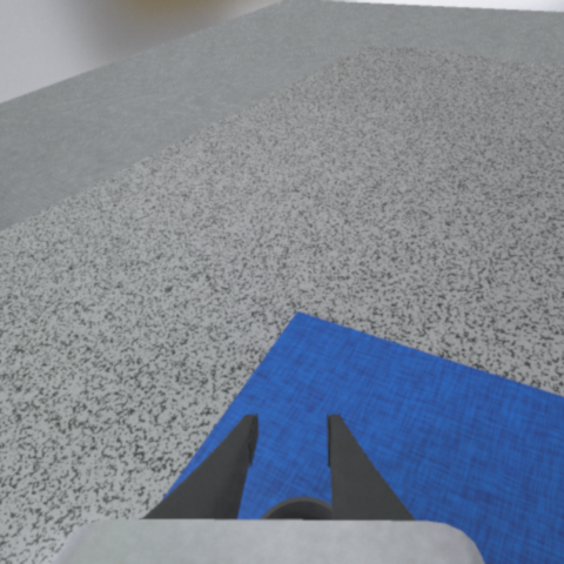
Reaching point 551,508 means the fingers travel 0.192 meters to the right, 0.157 meters down and 0.148 meters forward.
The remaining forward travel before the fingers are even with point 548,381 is 0.246 meters.
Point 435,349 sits 0.331 meters from the gripper's fingertips.
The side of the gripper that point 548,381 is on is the right.
